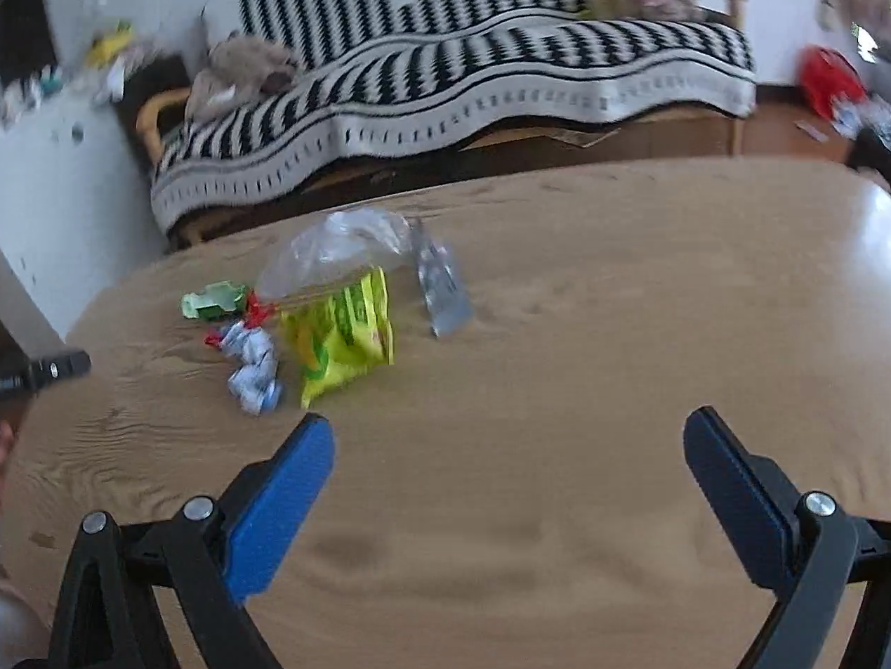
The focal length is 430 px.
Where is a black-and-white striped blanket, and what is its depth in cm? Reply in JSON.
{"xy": [466, 54], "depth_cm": 86.6}
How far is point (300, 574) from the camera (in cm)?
18.2
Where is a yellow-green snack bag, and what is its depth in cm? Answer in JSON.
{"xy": [345, 333], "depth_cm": 26.7}
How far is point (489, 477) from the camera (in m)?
0.219
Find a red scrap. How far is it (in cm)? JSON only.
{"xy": [257, 315], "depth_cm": 33.6}
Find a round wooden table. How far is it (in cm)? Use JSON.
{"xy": [613, 343], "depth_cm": 27.3}
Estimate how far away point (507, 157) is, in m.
1.503
